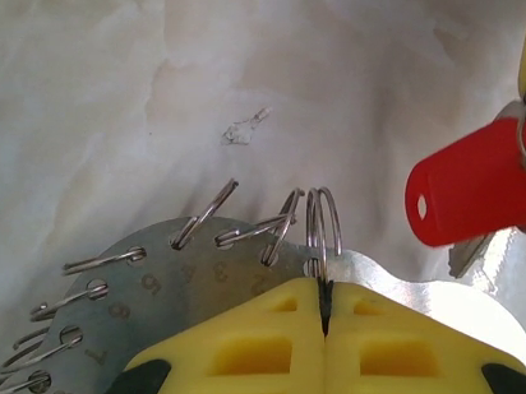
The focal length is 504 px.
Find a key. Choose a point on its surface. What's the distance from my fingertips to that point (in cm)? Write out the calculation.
Where the fingertips would meet: pixel (326, 309), depth ≈ 9.4 cm
Key: pixel (478, 191), depth ≈ 10.6 cm
Forward = object depth - fingertip depth = 10.6 - 9.4 = 1.2 cm
Right of the fingertips ≈ 3.2 cm
Down from the fingertips ≈ -2.0 cm
Total distance = √(forward² + right² + down²) = √(1.2² + 3.2² + (-2.0)²) = 4.0 cm
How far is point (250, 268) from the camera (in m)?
0.12
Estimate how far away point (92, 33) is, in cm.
14.4
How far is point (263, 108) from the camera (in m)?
0.15
